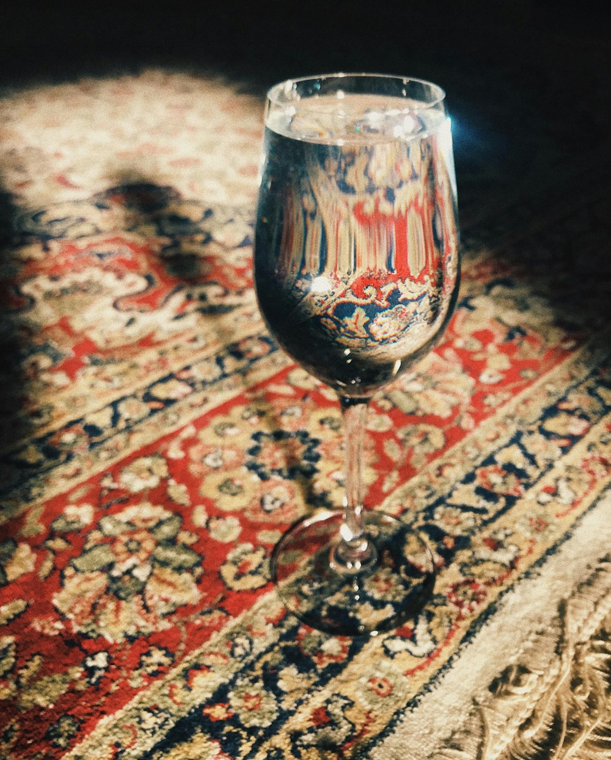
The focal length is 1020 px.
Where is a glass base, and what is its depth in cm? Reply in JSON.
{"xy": [357, 586], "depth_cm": 46.0}
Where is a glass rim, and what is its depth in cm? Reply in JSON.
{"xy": [286, 83], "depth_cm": 36.9}
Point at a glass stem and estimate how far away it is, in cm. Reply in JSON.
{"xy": [353, 505], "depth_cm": 45.2}
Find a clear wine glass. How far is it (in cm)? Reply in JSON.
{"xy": [357, 309], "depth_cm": 34.4}
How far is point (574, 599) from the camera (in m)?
0.453
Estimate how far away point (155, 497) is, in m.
0.519
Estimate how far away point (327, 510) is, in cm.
50.9
